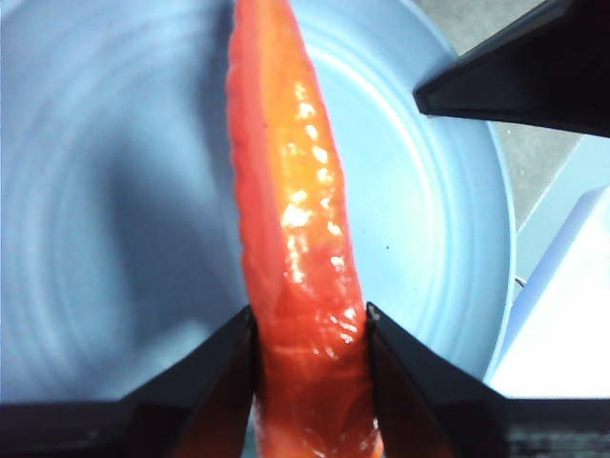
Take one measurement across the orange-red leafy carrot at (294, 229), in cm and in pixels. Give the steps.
Actual size ≈ 3.0 cm
Edge pixels: (240, 235), (348, 225)
Size in the image = √((348 - 240)² + (235 - 225)²) = 108 px
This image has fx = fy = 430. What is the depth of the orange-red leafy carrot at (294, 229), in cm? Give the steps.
Distance from the camera = focal length · actual size / size in the image = 430 · 3.0 / 108 = 11.9 cm
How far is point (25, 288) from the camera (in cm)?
13.1
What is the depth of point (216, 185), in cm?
16.8
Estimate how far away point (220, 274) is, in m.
0.17
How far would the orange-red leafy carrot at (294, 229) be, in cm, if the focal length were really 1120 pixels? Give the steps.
Distance from the camera = focal length · actual size / size in the image = 1120 · 3.0 / 108 = 31.1 cm
